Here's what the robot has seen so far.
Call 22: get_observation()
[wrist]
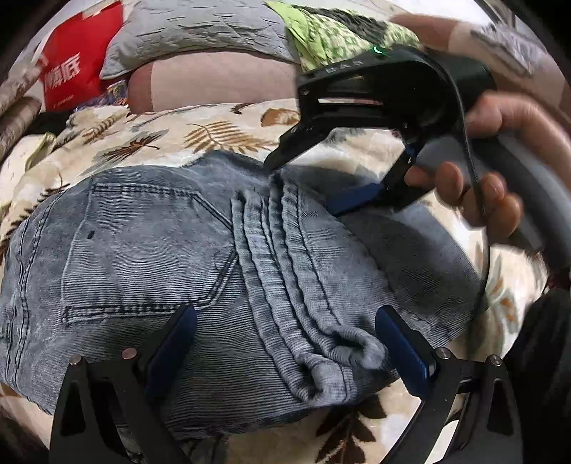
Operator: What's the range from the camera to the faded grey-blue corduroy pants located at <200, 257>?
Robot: 0.135m
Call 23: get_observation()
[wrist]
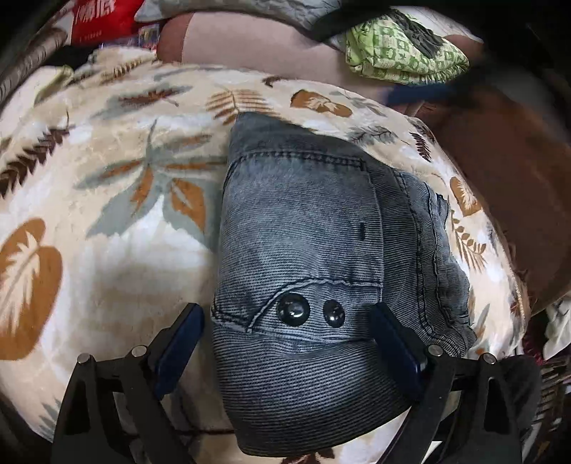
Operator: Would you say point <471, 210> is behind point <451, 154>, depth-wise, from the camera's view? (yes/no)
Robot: no
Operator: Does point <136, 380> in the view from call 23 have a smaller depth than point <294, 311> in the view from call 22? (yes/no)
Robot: yes
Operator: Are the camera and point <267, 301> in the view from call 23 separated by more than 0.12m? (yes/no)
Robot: no
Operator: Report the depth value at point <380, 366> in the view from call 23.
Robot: 0.080m
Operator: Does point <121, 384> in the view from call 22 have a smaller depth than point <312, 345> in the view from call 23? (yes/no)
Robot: yes
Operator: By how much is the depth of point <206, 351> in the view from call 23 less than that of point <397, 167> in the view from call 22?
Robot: 0.051m
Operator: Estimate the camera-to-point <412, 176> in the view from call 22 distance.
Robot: 0.117m
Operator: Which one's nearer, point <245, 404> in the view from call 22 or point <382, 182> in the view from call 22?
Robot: point <245, 404> in the view from call 22
